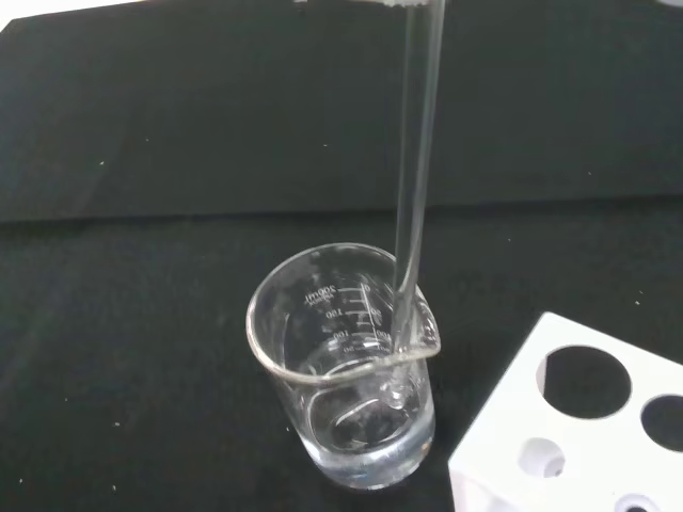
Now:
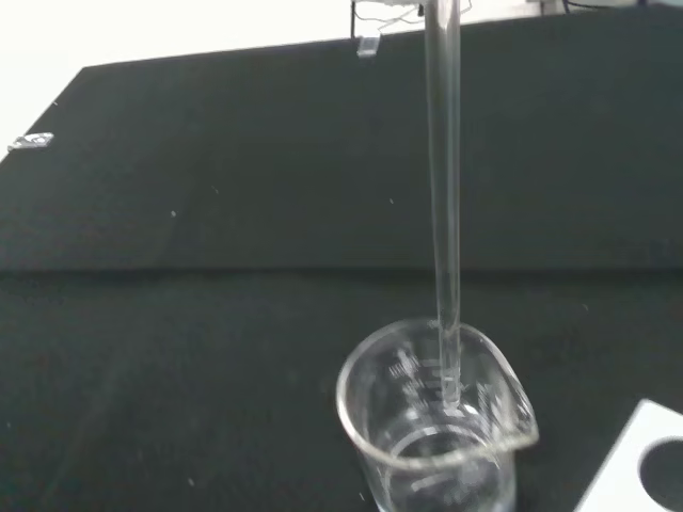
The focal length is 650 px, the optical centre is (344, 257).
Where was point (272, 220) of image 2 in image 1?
[204, 168]
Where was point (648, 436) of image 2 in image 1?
[548, 346]
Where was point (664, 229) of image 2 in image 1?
[588, 167]
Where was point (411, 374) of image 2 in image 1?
[330, 304]
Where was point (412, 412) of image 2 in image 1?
[332, 342]
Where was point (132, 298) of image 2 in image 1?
[59, 247]
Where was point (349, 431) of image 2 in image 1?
[258, 351]
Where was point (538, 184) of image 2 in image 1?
[469, 127]
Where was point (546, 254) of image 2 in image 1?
[475, 194]
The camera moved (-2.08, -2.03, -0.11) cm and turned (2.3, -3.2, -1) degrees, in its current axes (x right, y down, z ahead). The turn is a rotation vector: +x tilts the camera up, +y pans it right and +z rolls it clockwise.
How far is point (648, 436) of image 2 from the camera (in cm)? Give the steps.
Match in image 1: (548, 346)
Lens distortion: small
Corrected for the turn = (548, 346) rotated by (-2.3, 3.2, 1) degrees = (588, 379)
Disparity in x = 588 - 648 = -60 px
Pixels from centre = 588 - 344 = 244 px
Depth = (focal length × move right - pixels from centre × move ahead) / disparity = (650 × (-2.08) - 244 × (-0.11)) / (-60) = (-1352 - (-26.84)) / (-60) = -1325.16 / (-60) = 22.1 cm
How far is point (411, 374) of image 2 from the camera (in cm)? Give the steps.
Match in image 1: (330, 304)
Lens distortion: small
Corrected for the turn = (330, 304) rotated by (-2.3, 3.2, 1) degrees = (365, 330)
Disparity in x = 365 - 411 = -46 px
Pixels from centre = 365 - 344 = 21 px
Depth = (focal length × move right - pixels from centre × move ahead) / disparity = (650 × (-2.08) - 21 × (-0.11)) / (-46) = (-1352 - (-2.31)) / (-46) = -1349.69 / (-46) = 29.3 cm
